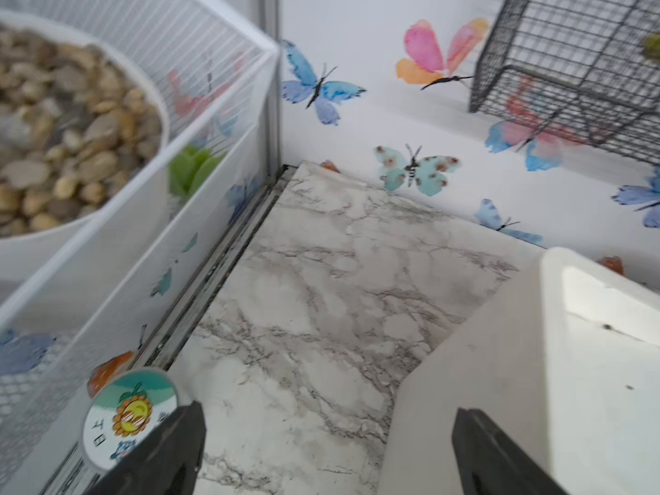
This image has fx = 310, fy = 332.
Measured from the camera, the spot at pixel x=493, y=404 is 7.0 in away.
In terms of distance to the camera, between the spot at pixel x=647, y=217 and the spot at pixel x=202, y=315 the larger belongs to the spot at pixel x=647, y=217.
From the lens, the spot at pixel x=224, y=447 is about 13.5 in away.
From the camera's viewpoint, the farther of the spot at pixel x=287, y=420 and the spot at pixel x=522, y=152 is the spot at pixel x=522, y=152.
